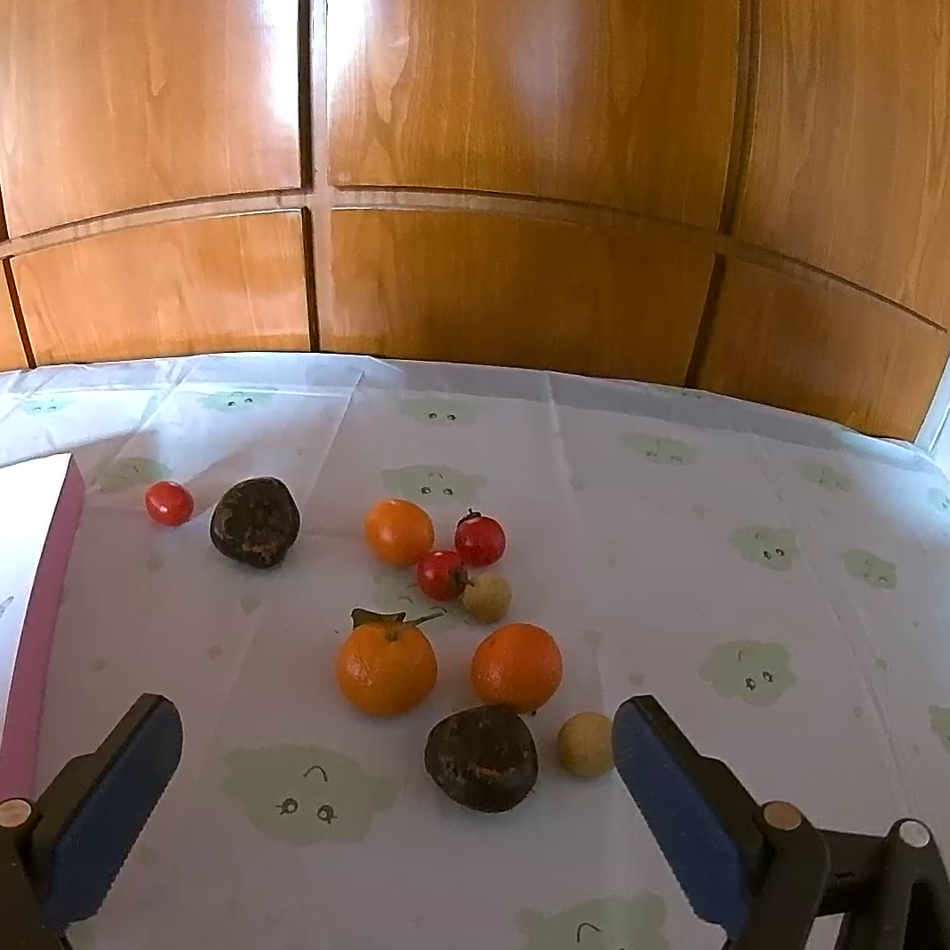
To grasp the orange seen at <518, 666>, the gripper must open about 3.9 cm.
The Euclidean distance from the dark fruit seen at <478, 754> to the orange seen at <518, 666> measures 4.3 cm.
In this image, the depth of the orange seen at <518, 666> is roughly 21.8 cm.
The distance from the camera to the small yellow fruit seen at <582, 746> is 20.1 cm.
